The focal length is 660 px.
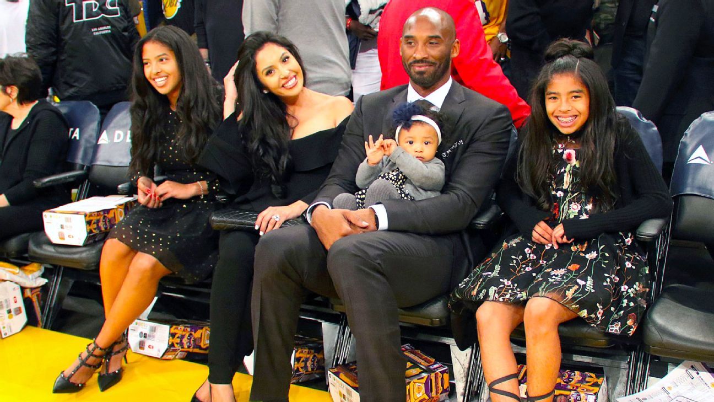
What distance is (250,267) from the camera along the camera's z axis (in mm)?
2693

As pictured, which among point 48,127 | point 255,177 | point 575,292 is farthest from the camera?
point 48,127

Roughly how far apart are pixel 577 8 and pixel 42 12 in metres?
3.30

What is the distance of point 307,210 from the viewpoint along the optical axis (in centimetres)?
259

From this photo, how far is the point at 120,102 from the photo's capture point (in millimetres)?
3996

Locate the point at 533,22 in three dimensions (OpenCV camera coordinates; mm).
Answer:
(902, -915, 3402)

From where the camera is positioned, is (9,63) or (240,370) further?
(9,63)

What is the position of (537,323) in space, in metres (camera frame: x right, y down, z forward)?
(0.58, 0.40, 2.15)

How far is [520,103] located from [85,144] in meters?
2.51

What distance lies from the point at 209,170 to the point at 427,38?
1.26 m

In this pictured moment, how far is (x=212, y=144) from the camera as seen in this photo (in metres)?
3.03

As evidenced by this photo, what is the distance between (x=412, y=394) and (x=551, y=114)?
117 cm

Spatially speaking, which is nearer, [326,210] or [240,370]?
[326,210]

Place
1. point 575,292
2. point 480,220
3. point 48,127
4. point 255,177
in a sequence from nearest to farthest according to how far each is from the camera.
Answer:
1. point 575,292
2. point 480,220
3. point 255,177
4. point 48,127

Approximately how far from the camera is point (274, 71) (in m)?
2.99

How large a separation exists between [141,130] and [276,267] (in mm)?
1306

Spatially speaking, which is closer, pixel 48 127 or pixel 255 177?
pixel 255 177

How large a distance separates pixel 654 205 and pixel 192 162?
206 centimetres

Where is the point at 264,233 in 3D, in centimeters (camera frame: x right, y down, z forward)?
(-37, 13, 264)

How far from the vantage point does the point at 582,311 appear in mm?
2150

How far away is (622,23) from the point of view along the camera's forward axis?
342cm

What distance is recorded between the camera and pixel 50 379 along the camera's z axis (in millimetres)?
3035

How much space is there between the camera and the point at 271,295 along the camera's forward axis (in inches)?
94.3
